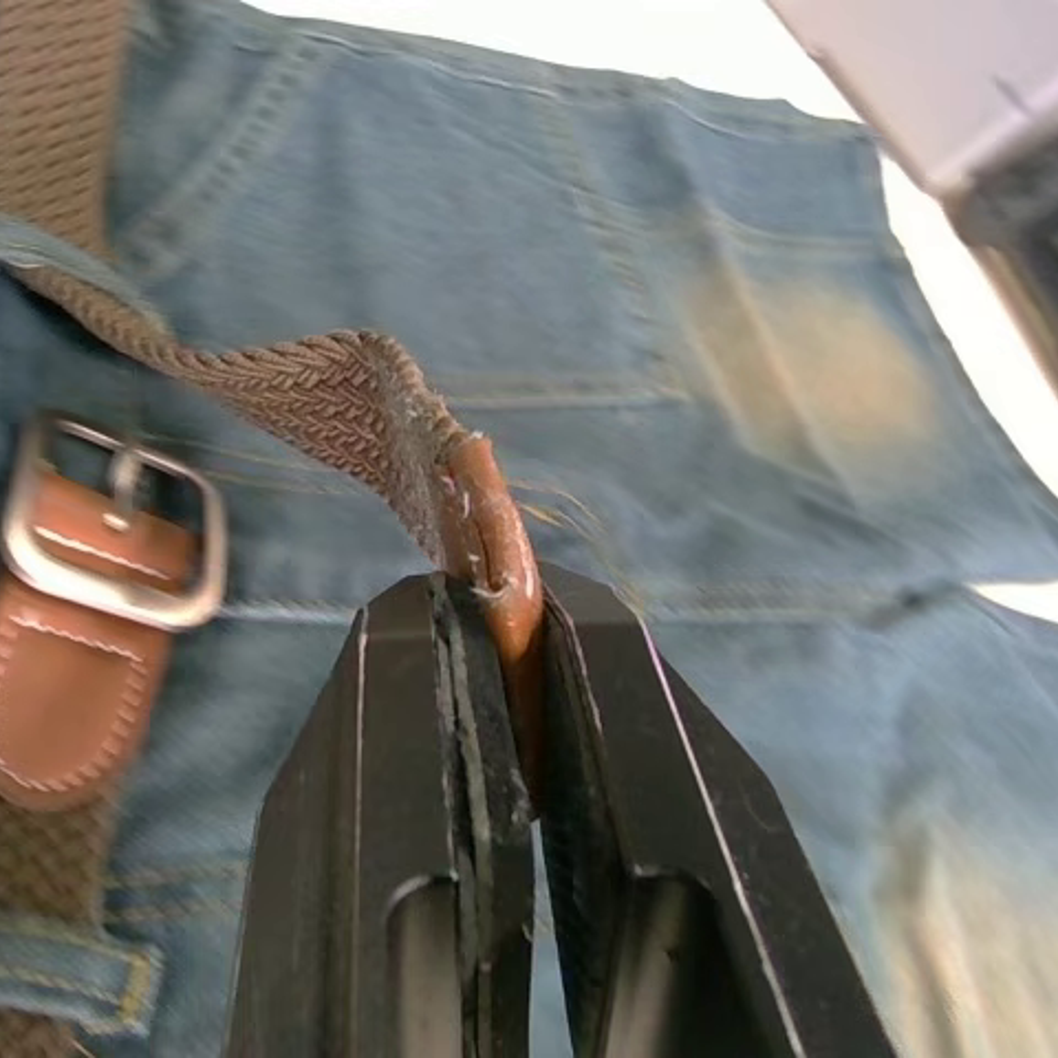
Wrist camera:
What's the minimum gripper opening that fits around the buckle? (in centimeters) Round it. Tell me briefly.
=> The breadth of the buckle is about 4 cm.
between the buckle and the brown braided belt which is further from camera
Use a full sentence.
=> Of the pair the buckle and the brown braided belt, the one farther out is the buckle.
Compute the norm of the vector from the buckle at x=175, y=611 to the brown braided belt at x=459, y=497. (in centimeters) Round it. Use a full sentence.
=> The distance separating the buckle at x=175, y=611 and the brown braided belt at x=459, y=497 is roughly 9 cm.
